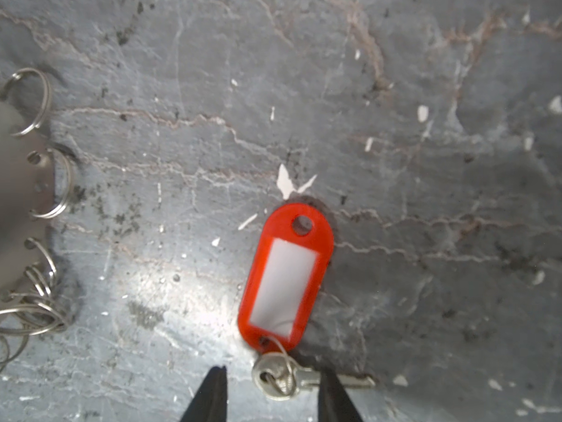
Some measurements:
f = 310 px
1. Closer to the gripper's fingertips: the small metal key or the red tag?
The small metal key.
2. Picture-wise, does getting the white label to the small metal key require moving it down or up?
Down.
